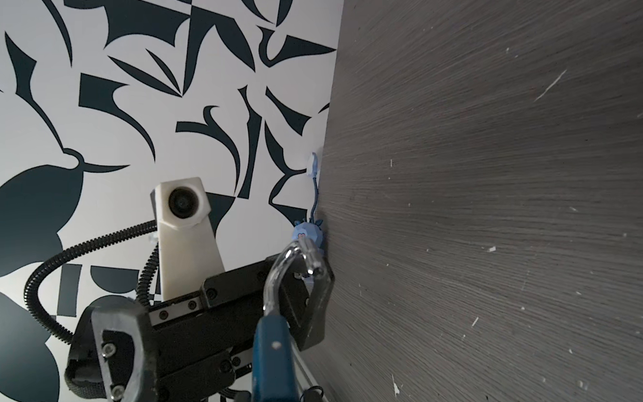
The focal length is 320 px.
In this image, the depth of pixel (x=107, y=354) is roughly 0.150 metres.
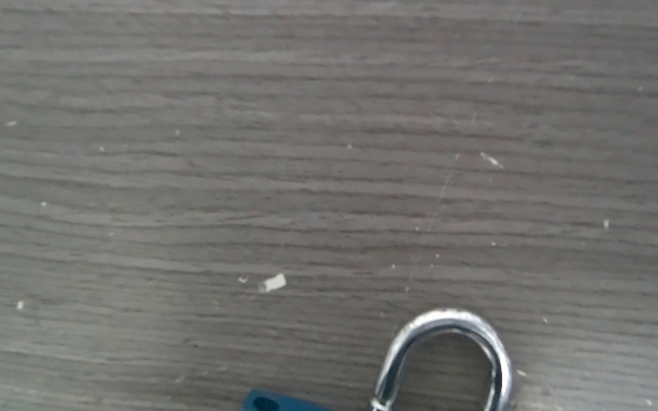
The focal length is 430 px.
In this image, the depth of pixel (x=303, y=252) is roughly 0.110 metres.
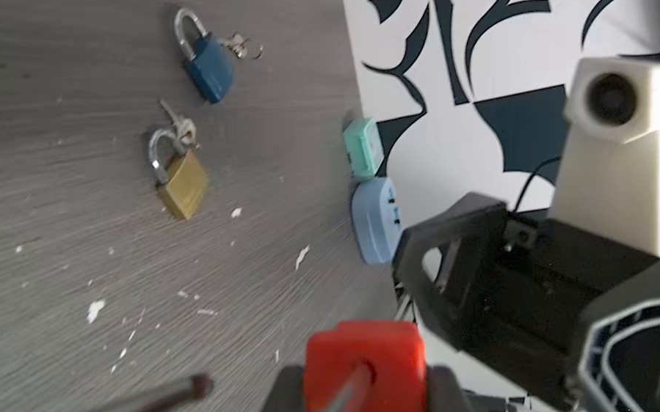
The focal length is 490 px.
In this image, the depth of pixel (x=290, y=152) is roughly 0.482 metres.
